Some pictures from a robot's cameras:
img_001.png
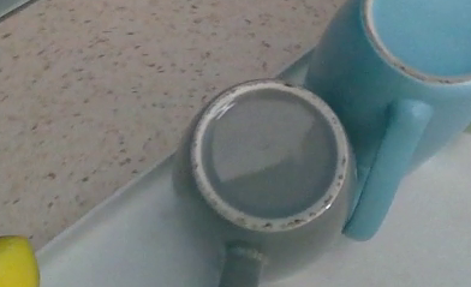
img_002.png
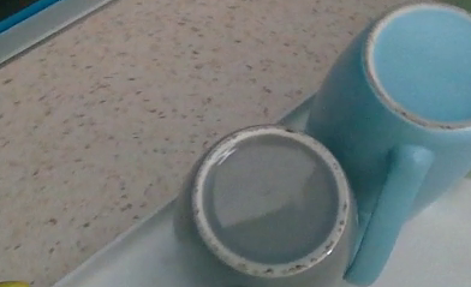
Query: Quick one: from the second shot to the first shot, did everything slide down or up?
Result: up
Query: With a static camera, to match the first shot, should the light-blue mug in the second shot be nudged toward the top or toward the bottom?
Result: toward the top
